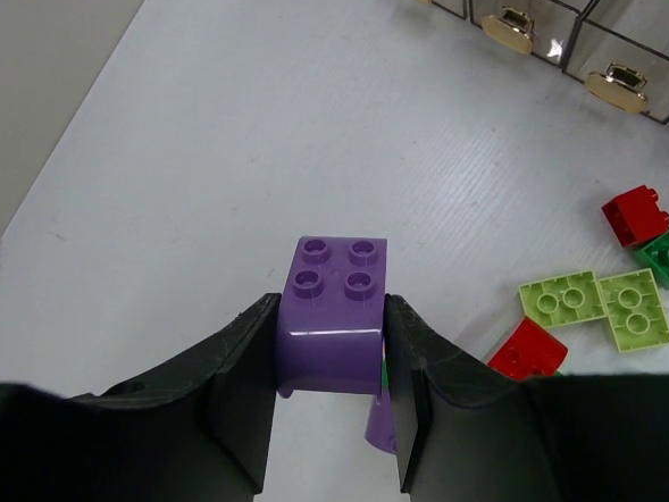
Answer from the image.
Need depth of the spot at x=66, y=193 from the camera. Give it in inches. 17.5 in
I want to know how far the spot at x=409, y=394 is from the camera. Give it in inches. 3.3 in
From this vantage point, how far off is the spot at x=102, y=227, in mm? 426 mm
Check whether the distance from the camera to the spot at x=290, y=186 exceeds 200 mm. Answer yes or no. yes
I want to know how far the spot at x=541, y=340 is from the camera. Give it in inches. 10.4 in
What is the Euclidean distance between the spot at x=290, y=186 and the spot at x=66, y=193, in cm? 23.9 cm
